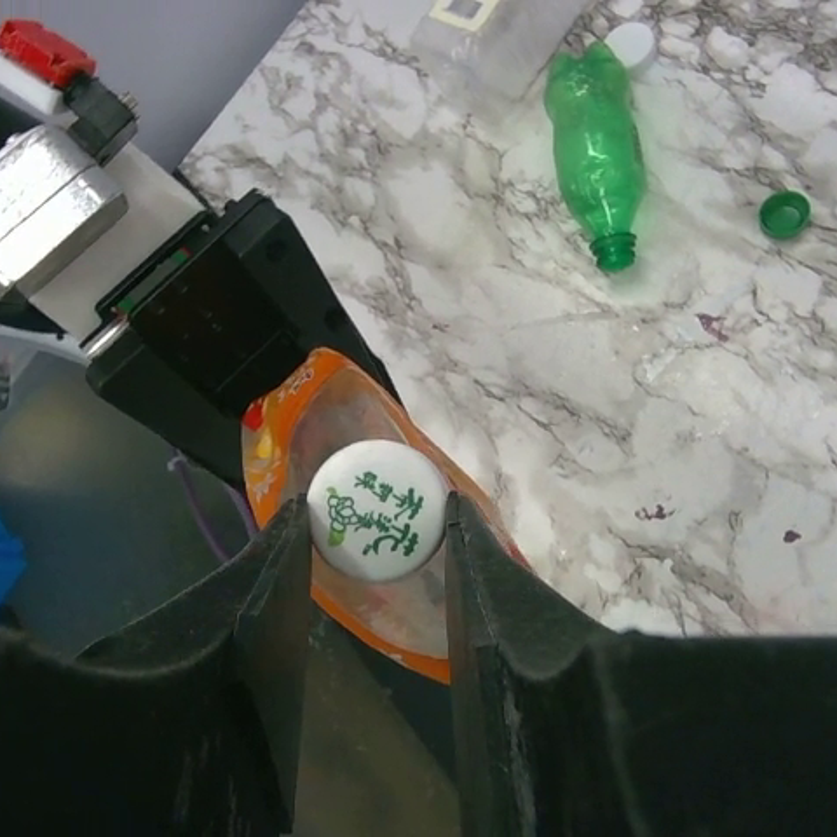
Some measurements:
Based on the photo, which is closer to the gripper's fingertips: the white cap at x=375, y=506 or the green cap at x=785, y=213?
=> The white cap.
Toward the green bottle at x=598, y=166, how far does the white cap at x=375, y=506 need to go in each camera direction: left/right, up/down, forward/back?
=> Right 135 mm; up 191 mm; forward 330 mm.
